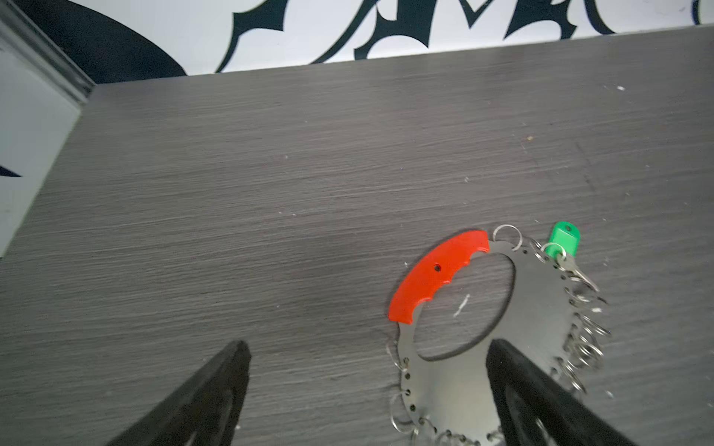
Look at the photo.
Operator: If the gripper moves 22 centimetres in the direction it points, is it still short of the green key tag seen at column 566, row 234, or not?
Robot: no
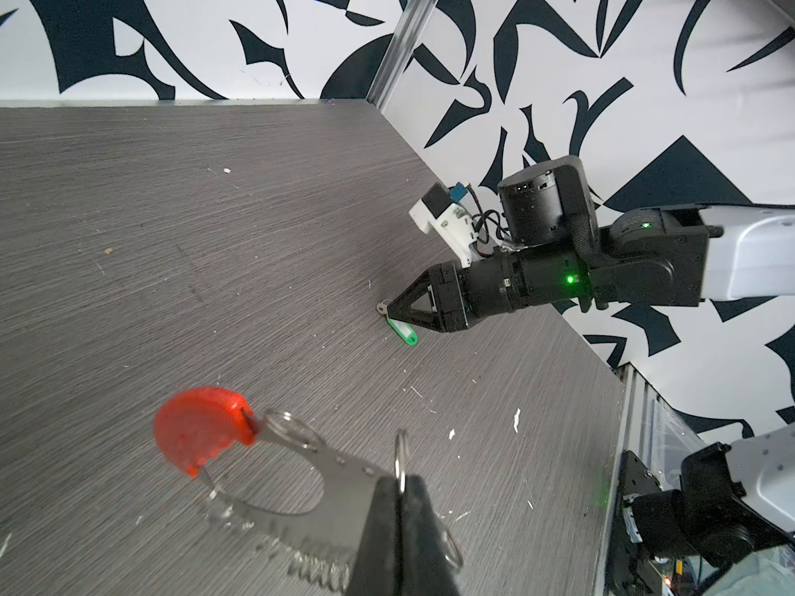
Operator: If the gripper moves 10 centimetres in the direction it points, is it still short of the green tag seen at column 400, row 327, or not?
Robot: yes
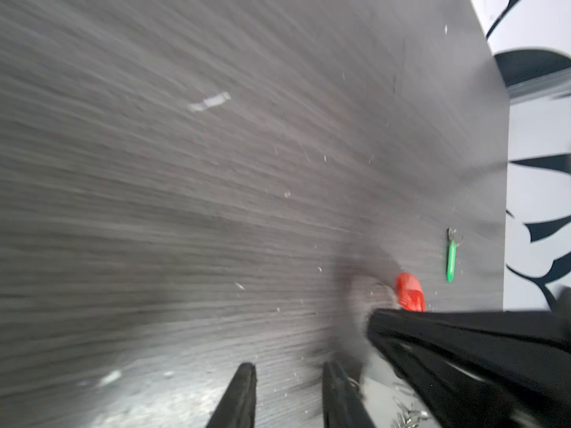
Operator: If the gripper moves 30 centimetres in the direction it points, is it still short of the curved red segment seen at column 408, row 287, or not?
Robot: no
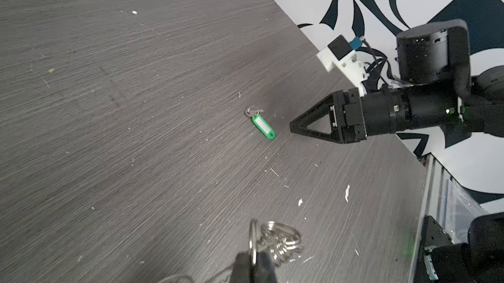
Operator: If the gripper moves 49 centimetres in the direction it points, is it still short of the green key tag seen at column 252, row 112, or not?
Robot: no
